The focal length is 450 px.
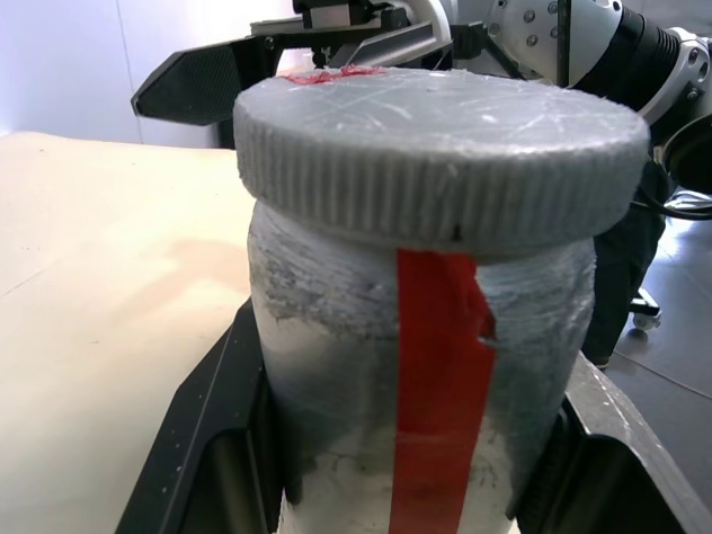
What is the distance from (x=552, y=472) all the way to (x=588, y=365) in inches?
0.67

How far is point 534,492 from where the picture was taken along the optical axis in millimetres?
65

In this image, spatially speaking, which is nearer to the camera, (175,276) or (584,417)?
(584,417)

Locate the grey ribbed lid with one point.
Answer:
(441, 140)

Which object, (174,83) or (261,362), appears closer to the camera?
(261,362)

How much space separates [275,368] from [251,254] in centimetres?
1.6

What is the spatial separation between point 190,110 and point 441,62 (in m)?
0.08

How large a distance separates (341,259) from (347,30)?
0.377ft

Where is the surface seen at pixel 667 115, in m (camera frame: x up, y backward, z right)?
(0.083, -0.242, 0.171)

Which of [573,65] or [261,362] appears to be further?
[573,65]

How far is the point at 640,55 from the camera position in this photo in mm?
211

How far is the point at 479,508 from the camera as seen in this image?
6.3 centimetres

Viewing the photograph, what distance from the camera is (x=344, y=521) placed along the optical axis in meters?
0.07

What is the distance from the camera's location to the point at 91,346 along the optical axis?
10.15 inches

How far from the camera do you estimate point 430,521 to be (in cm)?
6.3

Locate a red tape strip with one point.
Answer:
(441,381)

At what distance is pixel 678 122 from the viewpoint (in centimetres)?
24.3

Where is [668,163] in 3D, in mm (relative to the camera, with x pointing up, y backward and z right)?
(59, -252, 179)

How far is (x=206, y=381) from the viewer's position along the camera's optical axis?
6.4 cm
